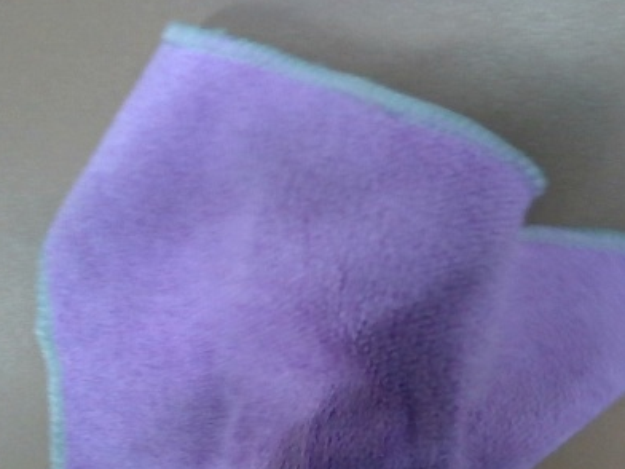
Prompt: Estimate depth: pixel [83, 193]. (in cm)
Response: 18.9 centimeters.

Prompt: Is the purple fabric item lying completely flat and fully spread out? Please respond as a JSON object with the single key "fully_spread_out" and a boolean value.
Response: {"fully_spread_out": false}

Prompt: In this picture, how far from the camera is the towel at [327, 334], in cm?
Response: 15.3 centimeters.

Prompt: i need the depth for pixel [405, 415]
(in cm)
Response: 14.2 centimeters.

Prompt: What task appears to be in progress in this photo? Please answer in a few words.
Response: Possibly handling or folding a cloth.

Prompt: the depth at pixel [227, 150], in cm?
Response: 17.2 centimeters.

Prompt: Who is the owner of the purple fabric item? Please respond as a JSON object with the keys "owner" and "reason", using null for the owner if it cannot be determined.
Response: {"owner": null, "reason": "Ownership cannot be determined from the photo."}

